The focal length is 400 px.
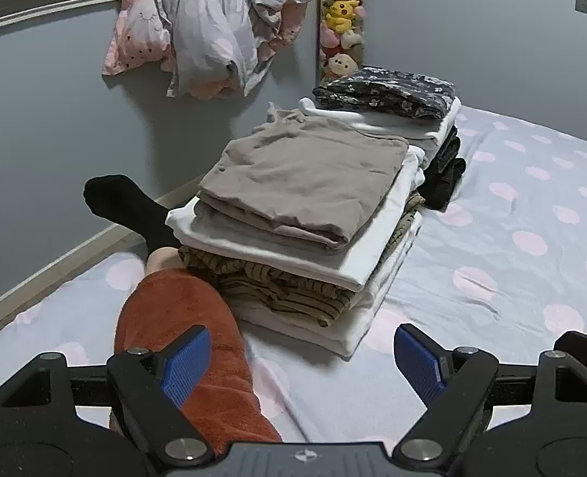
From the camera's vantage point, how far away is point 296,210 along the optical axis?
0.422 metres

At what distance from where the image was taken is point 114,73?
123.8 centimetres

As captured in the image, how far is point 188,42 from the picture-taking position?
1.171 meters

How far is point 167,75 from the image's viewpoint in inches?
57.27

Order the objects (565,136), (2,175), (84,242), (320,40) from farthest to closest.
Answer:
(320,40) → (84,242) → (565,136) → (2,175)

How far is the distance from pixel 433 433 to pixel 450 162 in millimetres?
784

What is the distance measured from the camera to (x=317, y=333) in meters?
0.466

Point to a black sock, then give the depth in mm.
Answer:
(126, 206), 596 mm

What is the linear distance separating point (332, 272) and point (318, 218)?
0.186ft

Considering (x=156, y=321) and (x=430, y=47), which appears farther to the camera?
(x=430, y=47)

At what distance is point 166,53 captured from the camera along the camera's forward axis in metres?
1.252

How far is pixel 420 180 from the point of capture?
1.984 ft

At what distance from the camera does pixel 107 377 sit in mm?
89

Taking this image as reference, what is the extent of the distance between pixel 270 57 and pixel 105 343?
5.768 ft

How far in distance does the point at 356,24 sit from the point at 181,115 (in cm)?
120.6

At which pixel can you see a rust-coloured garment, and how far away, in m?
(229, 361), 0.389 m

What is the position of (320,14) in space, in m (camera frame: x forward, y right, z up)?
(2.113, 0.150, 1.324)

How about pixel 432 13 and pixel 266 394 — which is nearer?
pixel 266 394

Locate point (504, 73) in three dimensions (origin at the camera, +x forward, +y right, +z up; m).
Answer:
(1.827, 1.138, 0.897)
